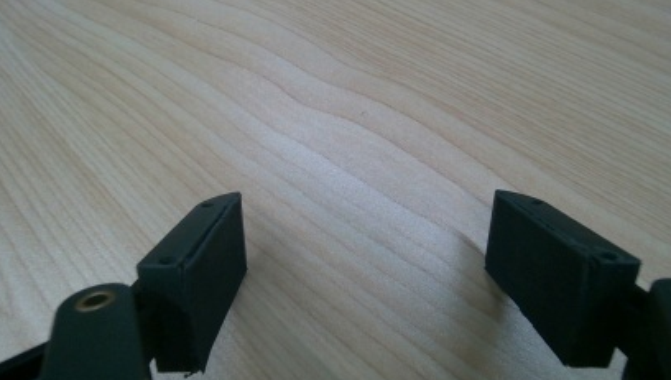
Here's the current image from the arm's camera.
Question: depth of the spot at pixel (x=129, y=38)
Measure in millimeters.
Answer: Roughly 156 mm from the viewpoint.

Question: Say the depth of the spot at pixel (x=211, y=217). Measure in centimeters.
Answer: 7.8 cm.

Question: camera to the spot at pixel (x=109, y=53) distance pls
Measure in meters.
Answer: That's 0.152 m.

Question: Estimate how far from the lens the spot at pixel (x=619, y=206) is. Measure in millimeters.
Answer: I'd say 114 mm.

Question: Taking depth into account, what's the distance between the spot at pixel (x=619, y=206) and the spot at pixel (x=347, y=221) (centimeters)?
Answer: It comes to 8.8 cm.

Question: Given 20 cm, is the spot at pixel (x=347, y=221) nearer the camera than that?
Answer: Yep

